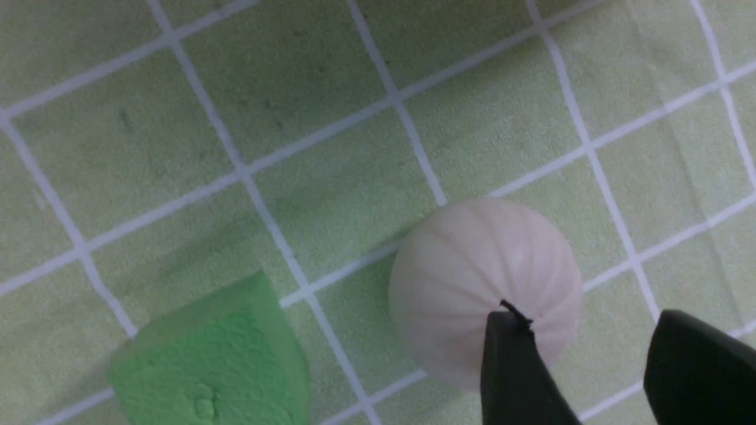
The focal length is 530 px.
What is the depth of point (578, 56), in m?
0.16
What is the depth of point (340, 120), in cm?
15.3
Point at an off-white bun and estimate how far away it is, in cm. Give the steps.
Location: (484, 254)
Edge pixels: (393, 321), (574, 258)
Apparent size = sqrt((574 - 393)^2 + (321 - 258)^2) = 192 px
Actual size ≈ 5.1 cm
Distance = focal length * actual size / apparent size = 530 * 5.1 / 192 = 14.1 cm
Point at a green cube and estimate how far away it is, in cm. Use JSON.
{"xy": [211, 368], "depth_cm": 12.2}
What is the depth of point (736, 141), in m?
0.17
